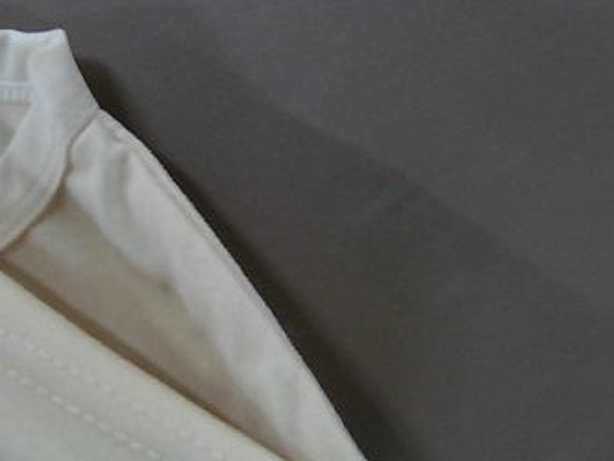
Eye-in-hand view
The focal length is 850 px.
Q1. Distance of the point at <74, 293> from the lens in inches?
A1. 7.9 in.

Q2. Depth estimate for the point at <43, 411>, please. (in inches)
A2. 7.4 in.

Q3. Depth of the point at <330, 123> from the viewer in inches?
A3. 7.5 in.

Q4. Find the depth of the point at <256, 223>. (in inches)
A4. 7.8 in.

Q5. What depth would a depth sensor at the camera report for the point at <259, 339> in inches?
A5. 7.2 in.

